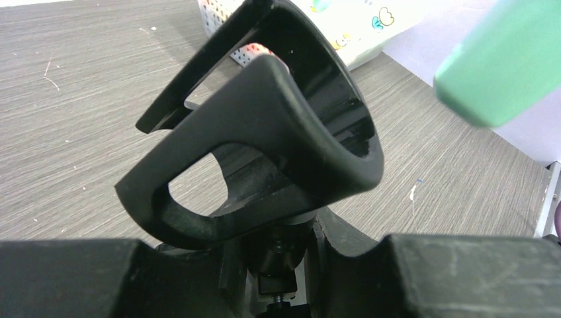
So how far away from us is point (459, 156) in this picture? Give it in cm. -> ~45.0 cm
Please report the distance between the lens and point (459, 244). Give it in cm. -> ~3.4 cm
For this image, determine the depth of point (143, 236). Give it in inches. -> ~10.0 in
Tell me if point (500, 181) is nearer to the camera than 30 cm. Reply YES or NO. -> NO
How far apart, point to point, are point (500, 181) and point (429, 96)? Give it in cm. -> ~19.5 cm
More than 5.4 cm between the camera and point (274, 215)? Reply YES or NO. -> YES
